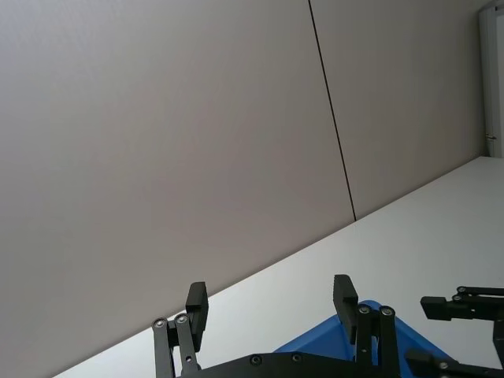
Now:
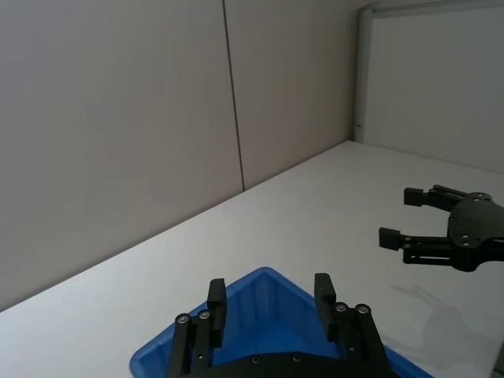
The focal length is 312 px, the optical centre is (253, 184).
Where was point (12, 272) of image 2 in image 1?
[160, 290]
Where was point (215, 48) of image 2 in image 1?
[314, 87]
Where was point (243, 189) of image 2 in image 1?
[355, 218]
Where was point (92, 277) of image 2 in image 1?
[217, 300]
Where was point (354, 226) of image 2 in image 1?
[489, 257]
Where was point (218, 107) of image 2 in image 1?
[322, 140]
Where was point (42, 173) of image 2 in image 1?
[178, 212]
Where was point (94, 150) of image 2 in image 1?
[215, 190]
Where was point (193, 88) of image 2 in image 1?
[296, 127]
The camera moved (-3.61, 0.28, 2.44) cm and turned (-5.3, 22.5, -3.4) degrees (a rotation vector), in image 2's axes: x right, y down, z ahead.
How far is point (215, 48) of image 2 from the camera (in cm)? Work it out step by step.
In image 1: (314, 87)
Lens distortion: small
Without the rotation = (314, 87) rotated by (5.3, -22.5, 3.4) degrees = (197, 55)
Shift in x = 197 - 215 = -18 px
Pixels from centre = 197 - 253 = -56 px
Depth = (focal length × move right - pixels from centre × move ahead) / shift = (312 × (-3.61) - (-56) × 2.44) / (-18) = (-1126.32 - (-136.64)) / (-18) = -989.68 / (-18) = 55.0 cm
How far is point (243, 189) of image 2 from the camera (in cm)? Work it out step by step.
In image 1: (355, 218)
Lens distortion: small
Without the rotation = (355, 218) rotated by (5.3, -22.5, 3.4) degrees = (228, 190)
Shift in x = 228 - 243 = -15 px
Pixels from centre = 228 - 253 = -25 px
Depth = (focal length × move right - pixels from centre × move ahead) / shift = (312 × (-3.61) - (-25) × 2.44) / (-15) = (-1126.32 - (-61)) / (-15) = -1065.32 / (-15) = 71.0 cm
